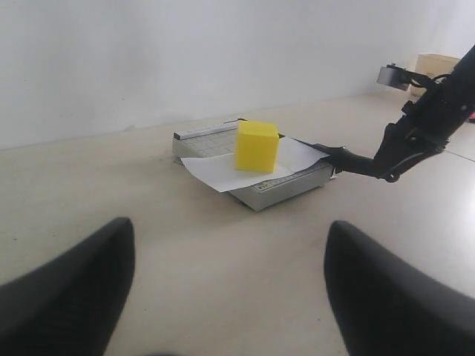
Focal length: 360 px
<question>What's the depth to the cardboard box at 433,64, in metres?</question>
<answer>1.299 metres</answer>
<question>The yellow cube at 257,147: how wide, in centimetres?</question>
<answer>6.5 centimetres</answer>
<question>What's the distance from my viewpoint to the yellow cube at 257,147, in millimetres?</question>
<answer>537 millimetres</answer>
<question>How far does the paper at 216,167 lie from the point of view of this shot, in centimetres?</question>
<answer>55.2 centimetres</answer>
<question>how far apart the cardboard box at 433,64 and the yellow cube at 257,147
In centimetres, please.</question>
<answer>107.7 centimetres</answer>
